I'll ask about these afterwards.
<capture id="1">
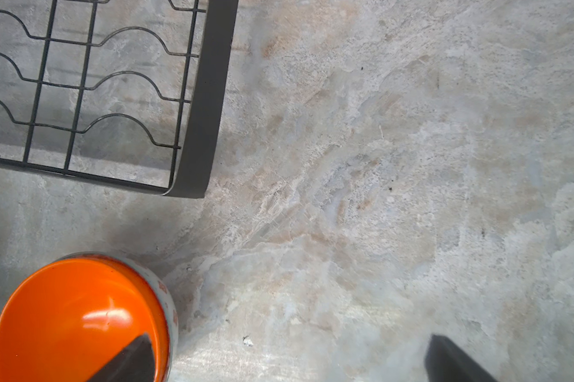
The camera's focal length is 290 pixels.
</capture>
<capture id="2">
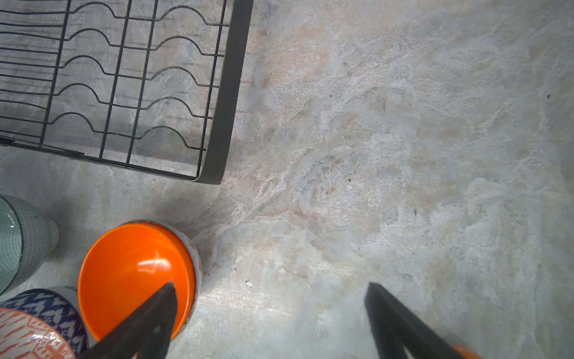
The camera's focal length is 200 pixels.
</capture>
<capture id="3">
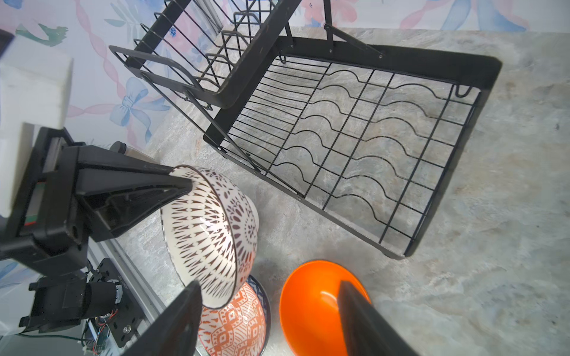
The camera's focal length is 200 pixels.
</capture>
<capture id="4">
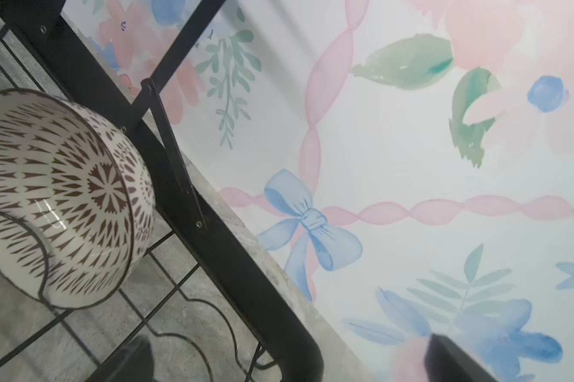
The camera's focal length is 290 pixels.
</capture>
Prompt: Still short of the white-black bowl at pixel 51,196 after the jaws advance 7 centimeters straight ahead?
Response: yes

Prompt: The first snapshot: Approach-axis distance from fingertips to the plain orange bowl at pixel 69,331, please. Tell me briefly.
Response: 9 centimeters more.

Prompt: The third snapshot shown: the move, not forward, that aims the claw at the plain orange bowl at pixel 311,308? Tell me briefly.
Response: You'd go 6 centimeters right and 19 centimeters down.

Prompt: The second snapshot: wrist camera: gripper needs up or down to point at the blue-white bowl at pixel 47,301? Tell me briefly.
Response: Down in the wrist-cam view.

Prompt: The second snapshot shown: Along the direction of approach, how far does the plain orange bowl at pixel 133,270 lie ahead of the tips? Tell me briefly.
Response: Approximately 10 centimeters.

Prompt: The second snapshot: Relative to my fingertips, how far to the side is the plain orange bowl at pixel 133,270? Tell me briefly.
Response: 15 centimeters left.

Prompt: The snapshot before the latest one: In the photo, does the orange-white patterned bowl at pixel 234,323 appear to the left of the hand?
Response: yes

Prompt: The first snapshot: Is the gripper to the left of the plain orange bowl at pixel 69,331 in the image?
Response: no

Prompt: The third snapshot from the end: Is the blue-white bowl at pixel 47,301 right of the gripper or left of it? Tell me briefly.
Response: It's left for the blue-white bowl at pixel 47,301.

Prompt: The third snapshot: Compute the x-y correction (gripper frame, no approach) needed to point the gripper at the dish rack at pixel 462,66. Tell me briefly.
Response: Shift it 29 centimeters right and 9 centimeters up.

